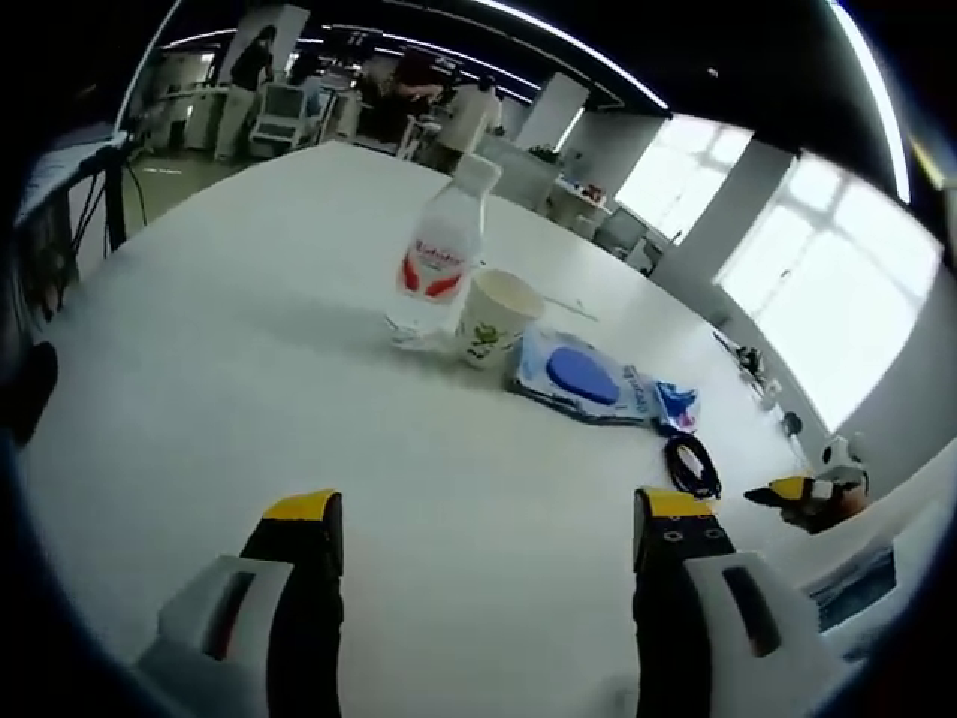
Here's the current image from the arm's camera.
The flat blue wipes packet at column 585, row 379 from the white paper cup at column 497, row 317, distance? No need to be exact.
Approximately 6 inches
will need to grip the white paper cup at column 497, row 317, how wide is it
No need to be exact.
Approximately 2 inches
Nearer to camera: the flat blue wipes packet at column 585, row 379, or the white paper cup at column 497, row 317?
The white paper cup
Distance of the bare white worktop at column 225, row 374 from the lens? No need to be exact.
Approximately 7 inches
I'm curious how long the white paper cup at column 497, row 317 is. No need to be exact.
Approximately 4 inches
